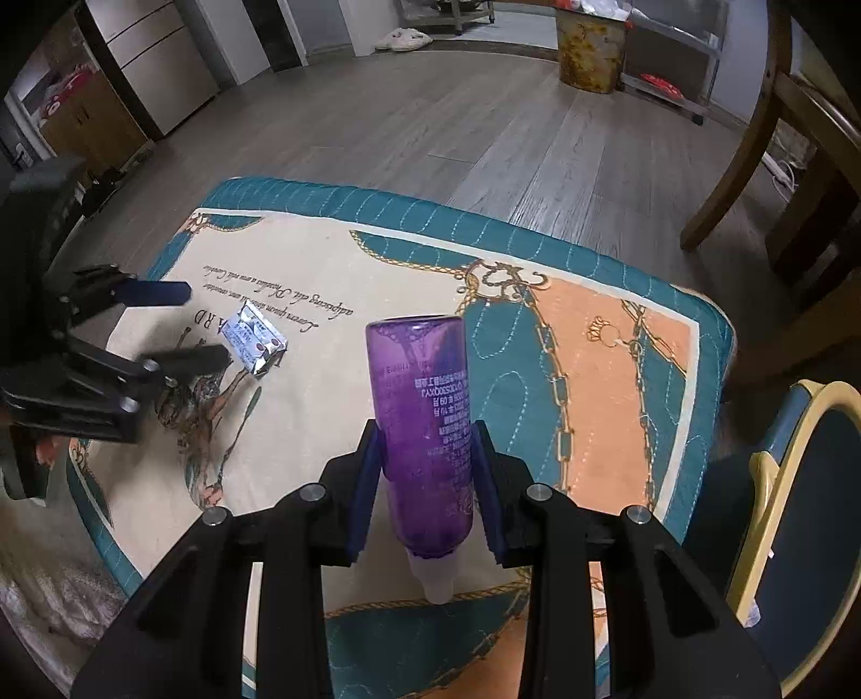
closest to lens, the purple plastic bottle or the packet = the purple plastic bottle
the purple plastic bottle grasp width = 29 mm
